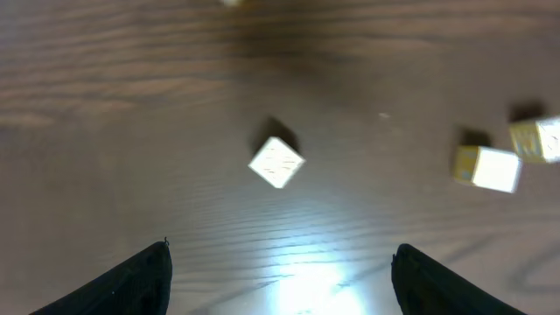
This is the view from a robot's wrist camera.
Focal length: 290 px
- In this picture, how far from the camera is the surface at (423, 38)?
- Approximately 244 mm
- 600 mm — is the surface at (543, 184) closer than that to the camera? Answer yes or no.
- Yes
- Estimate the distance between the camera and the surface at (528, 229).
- Approximately 251 mm
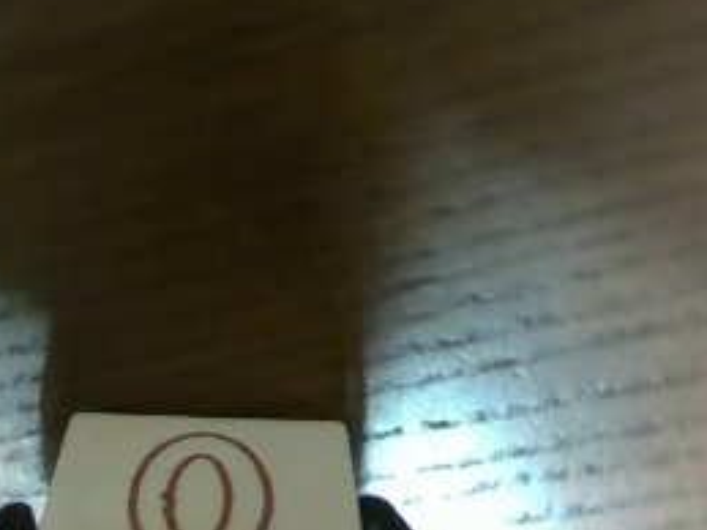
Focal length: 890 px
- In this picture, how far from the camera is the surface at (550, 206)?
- Approximately 92 mm
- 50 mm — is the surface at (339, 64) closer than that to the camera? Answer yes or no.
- No
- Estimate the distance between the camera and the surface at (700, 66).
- Approximately 88 mm
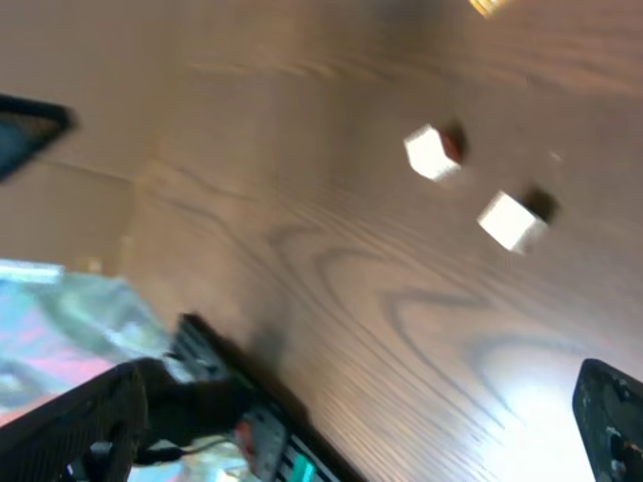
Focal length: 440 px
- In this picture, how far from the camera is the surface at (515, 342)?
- Approximately 321 mm
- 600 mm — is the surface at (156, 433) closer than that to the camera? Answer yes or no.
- Yes
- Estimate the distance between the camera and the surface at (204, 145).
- Approximately 753 mm
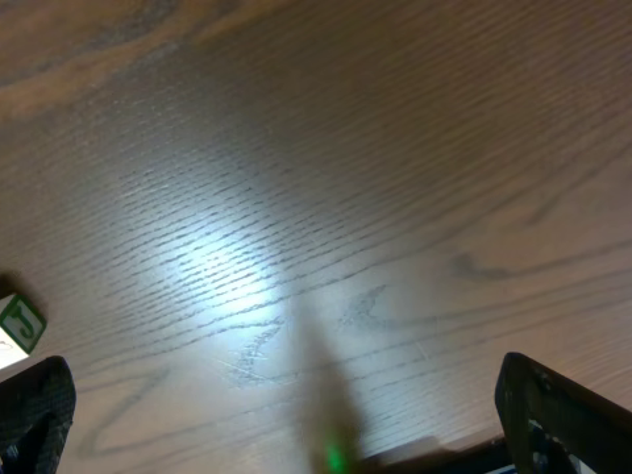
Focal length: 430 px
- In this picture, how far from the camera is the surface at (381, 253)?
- Approximately 279 mm
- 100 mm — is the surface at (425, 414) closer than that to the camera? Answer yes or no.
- No
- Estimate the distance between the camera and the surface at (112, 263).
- Approximately 249 mm
